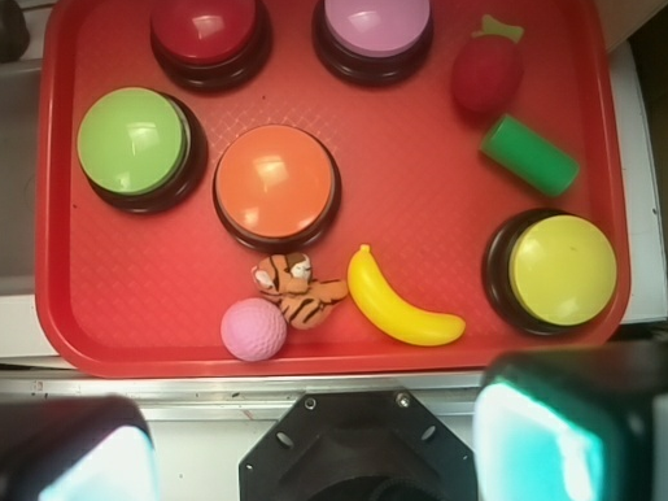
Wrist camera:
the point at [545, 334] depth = 287 millimetres
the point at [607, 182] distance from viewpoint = 301 millimetres
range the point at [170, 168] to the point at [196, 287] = 82 millimetres
